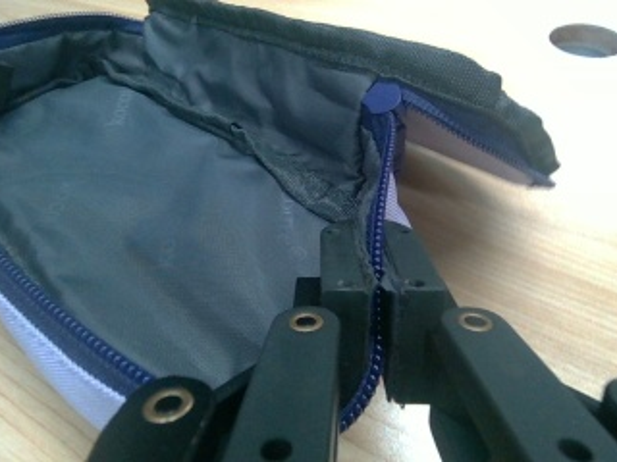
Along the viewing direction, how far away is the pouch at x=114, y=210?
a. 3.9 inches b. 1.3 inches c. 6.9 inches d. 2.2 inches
c
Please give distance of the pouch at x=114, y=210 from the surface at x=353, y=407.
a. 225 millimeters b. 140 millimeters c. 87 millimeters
b
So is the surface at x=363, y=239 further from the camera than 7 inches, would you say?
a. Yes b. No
b
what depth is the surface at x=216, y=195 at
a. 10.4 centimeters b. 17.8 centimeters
b
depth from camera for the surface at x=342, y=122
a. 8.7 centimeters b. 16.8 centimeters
b
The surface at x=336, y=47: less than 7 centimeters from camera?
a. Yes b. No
b
